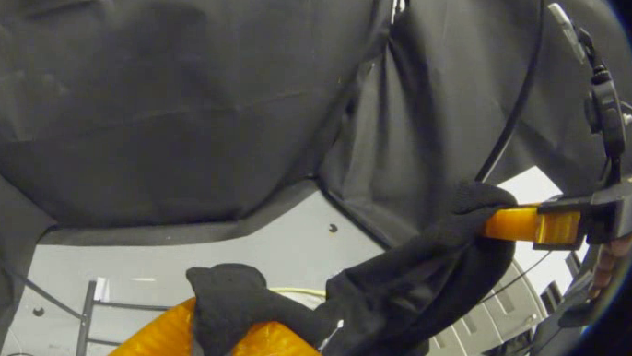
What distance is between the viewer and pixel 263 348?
0.316 feet

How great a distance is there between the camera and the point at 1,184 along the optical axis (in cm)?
49.0

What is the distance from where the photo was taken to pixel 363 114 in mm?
1160

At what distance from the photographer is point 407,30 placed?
941 mm

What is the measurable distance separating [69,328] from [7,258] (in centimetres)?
33.9

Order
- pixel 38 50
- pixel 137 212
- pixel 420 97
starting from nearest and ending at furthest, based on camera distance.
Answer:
pixel 38 50 → pixel 137 212 → pixel 420 97

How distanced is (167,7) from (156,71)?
0.183 meters

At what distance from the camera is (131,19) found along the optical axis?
47.1 cm

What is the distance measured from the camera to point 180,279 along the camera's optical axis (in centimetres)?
84.3

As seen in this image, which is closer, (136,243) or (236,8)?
(236,8)

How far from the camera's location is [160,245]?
2.987 feet

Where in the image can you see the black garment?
(414, 288)

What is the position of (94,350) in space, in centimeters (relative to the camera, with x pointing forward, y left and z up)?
(55.0, 57.2, -62.4)

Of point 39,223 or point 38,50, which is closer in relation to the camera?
point 38,50

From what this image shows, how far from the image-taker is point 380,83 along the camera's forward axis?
1115 millimetres

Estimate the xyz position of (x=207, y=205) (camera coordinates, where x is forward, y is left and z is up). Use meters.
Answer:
(0.955, 0.365, -0.110)

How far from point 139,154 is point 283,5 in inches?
24.63

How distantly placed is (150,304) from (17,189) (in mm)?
611
